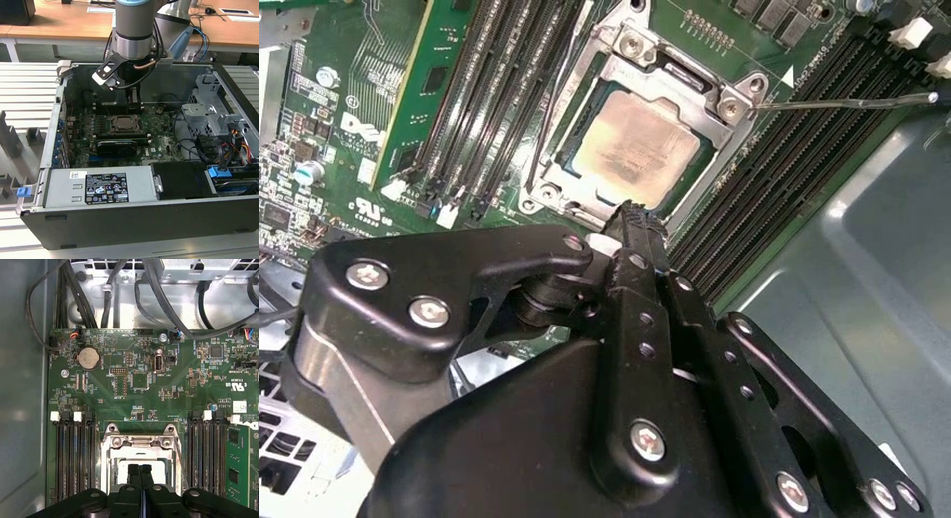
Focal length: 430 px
Depth to the cpu cover at pixel [676, 81], please. (Unit: centimetres) Roughly is fine. Answer in a sentence. From the look of it, the cpu cover at pixel [676, 81] is 16 cm from the camera.
How far would I have to move to get from the spot at [411, 436] to the spot at [356, 59] in a straight line, in centimetres? Roughly is fine. Answer in a sentence. The segment joining the spot at [411, 436] and the spot at [356, 59] has a length of 16 cm.
How far away does the spot at [411, 436] sit from the point where this was shot, in centimetres? Roughly is fine. Answer in a sentence. The spot at [411, 436] appears at a camera distance of 5 cm.
Give me the depth of the spot at [877, 25]. (Unit: centimetres) Roughly is fine. Answer in a sentence. Seen from the camera, the spot at [877, 25] lies at a depth of 15 cm.
